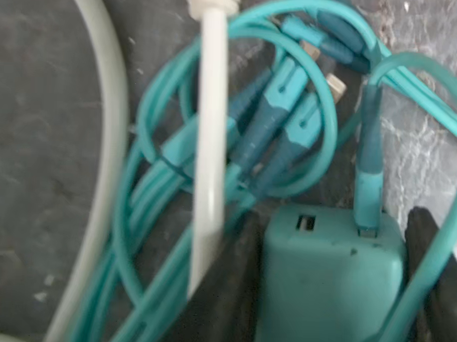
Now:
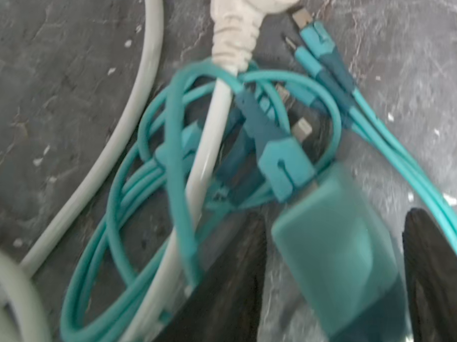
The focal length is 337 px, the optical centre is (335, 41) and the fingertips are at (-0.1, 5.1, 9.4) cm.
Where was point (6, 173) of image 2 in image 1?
[2, 316]
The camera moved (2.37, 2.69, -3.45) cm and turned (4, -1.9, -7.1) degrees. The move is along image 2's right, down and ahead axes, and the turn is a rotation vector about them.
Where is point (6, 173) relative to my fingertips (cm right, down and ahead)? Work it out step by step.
Same point in image 1: (2, 316)
Lens distortion: small
With the camera's turn undone = (2, 316) rotated by (-4, 1.9, 7.1) degrees = (-28, 302)
Shift in y = 302 - 173 = 129 px
Pixels from centre = 302 - 41 = 261 px
Depth = (focal length * move down - pixels from centre * move ahead) / shift = (337 * 2.69 - 261 * (-3.45)) / 129 = (906.53 - (-900.45)) / 129 = 1806.98 / 129 = 14.0 cm
Right of the camera ≈ -13.7 cm
Down from the camera ≈ 5.2 cm
From the fingertips = (right, down, depth) - fingertips = (-13.7, 5.2, 14.0) - (-0.1, 5.1, 9.4) = (-13.6, 0.1, 4.6) cm
Would closing now pinch that exact spot? no
